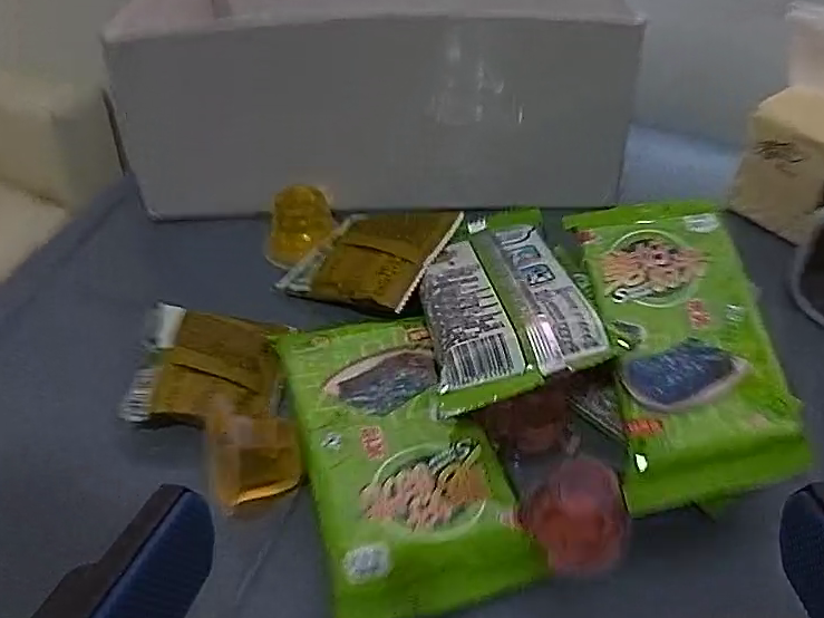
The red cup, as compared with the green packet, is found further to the right in the image.
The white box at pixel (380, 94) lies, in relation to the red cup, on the left side of it in the image.
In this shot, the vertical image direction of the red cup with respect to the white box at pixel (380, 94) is down.
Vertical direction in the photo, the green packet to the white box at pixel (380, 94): up.
